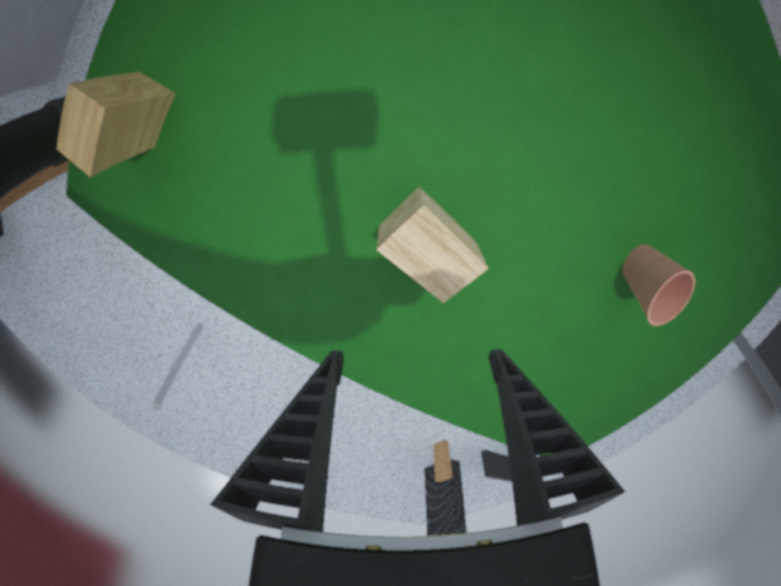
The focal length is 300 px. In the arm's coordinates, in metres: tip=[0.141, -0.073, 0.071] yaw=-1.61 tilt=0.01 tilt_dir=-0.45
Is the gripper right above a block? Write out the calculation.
Block: at (430, 247)
Where the gripper would land: (409, 246)
Gap right in the image ≈ 0.017 m
Gap up in the image ≈ 0.000 m
Image right, in the arm's axes = (cos(yaw), sin(yaw)) = (cos(-1.61), sin(-1.61)) = (-0.039, -0.999)
Image up, in the arm's axes = (-sin(yaw), cos(yaw)) = (0.999, -0.039)
Move = gap right * image right + gap up * image up = 0.017 * (-0.039, -0.999) + 0.000 * (0.999, -0.039) = (-0.001, -0.017) m
Goal = tip + move = (0.141, -0.073) + (-0.001, -0.017) = (0.140, -0.090) m
Distance to move = sqrt((-0.001)^2 + (-0.017)^2) = 0.017 m
Lined up (within 0.02 m)? 0.017 < 0.02, so yes
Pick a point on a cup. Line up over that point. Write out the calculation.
Cup: at (652, 277)
Where the gripper would land: (409, 246)
Gap right in the image ≈ 0.267 m
Gap up in the image ≈ -0.021 m
Image right, in the arm's axes = (cos(yaw), sin(yaw)) = (cos(-1.61), sin(-1.61)) = (-0.039, -0.999)
Image up, in the arm's axes = (-sin(yaw), cos(yaw)) = (0.999, -0.039)
Move = gap right * image right + gap up * image up = 0.267 * (-0.039, -0.999) + (-0.021) * (0.999, -0.039) = (-0.031, -0.266) m
Goal = tip + move = (0.141, -0.073) + (-0.031, -0.266) = (0.110, -0.339) m
Distance to move = sqrt((-0.031)^2 + (-0.266)^2) = 0.268 m
Lined up to begin with (within 0.02 m)? 0.268 >= 0.02, so no
